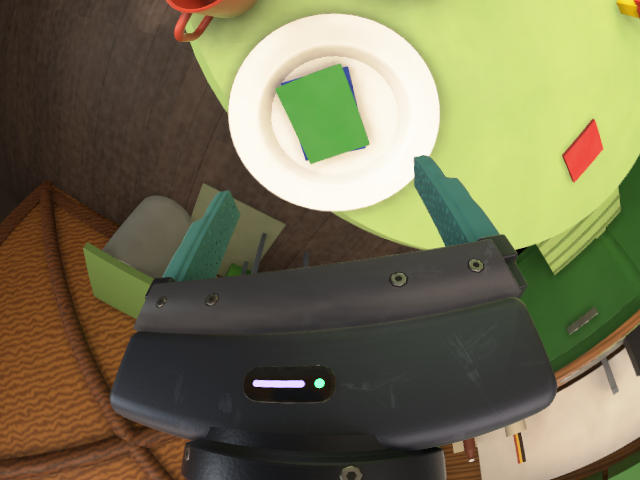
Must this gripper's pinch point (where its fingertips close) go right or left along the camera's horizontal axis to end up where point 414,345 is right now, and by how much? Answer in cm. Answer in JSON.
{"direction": "right", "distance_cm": 1.8}

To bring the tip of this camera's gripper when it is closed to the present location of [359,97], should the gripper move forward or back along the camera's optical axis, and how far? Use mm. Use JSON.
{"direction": "forward", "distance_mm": 146}

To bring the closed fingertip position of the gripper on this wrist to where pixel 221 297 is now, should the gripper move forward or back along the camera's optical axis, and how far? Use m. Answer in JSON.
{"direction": "back", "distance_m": 0.082}

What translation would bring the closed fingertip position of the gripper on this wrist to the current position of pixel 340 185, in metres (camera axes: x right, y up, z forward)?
(0.030, 0.048, 0.223)

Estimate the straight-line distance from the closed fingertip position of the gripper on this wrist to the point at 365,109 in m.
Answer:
0.217

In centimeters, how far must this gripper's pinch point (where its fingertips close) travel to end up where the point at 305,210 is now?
120.3

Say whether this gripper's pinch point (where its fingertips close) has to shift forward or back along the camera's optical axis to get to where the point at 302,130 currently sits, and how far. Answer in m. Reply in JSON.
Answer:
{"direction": "forward", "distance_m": 0.163}

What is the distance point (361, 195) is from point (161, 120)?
3.766 feet

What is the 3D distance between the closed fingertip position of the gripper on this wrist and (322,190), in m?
0.230

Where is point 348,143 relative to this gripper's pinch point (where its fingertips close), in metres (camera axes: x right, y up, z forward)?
(0.037, 0.095, 0.174)

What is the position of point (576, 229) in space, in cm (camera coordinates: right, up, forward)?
(114.6, 4.7, 74.6)

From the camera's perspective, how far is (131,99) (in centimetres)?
89.5

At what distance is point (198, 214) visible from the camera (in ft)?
4.425

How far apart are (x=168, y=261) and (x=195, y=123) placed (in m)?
0.682

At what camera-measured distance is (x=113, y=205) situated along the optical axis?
1313mm

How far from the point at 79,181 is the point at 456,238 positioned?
6.671 feet

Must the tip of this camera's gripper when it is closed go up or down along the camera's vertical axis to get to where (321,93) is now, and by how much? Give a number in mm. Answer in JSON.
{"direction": "up", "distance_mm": 146}

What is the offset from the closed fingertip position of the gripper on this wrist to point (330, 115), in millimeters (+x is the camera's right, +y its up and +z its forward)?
(13, 124, 149)

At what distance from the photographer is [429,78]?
10.09 inches

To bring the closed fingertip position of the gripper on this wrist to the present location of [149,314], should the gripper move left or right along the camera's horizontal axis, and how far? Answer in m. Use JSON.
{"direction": "left", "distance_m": 0.054}
